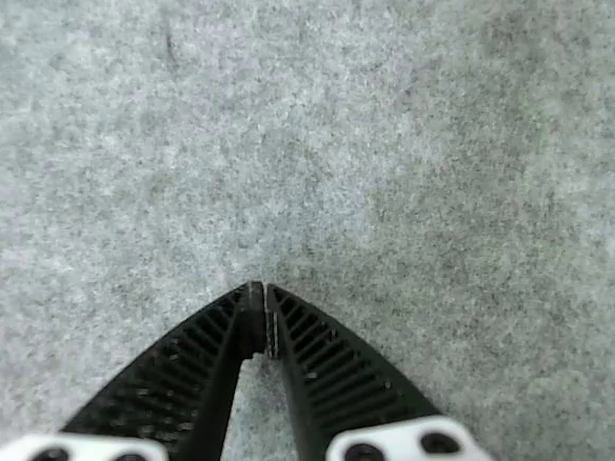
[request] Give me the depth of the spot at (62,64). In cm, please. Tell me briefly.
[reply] The spot at (62,64) has a depth from the camera of 16.5 cm.
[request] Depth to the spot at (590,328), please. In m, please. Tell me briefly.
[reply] The z-distance from the camera to the spot at (590,328) is 0.155 m.
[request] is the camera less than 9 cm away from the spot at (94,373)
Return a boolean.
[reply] False
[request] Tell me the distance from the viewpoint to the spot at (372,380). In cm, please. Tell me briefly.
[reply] The camera sees the spot at (372,380) at a depth of 8.9 cm.
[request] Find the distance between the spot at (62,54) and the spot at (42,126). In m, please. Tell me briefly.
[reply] The distance from the spot at (62,54) to the spot at (42,126) is 0.027 m.
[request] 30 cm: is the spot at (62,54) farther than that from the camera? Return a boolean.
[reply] False
